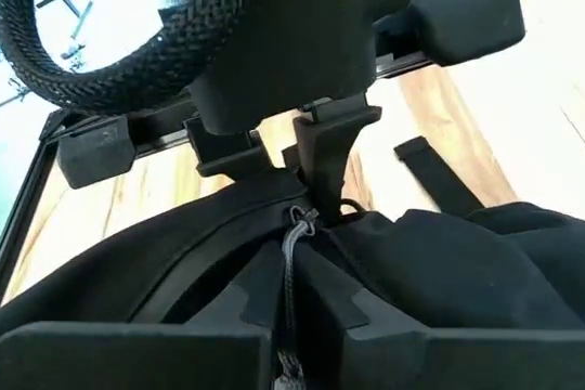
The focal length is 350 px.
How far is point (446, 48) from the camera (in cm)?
13.3
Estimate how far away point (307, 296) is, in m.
0.079
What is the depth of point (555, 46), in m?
0.301
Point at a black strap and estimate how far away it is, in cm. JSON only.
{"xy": [446, 189], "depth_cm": 27.1}
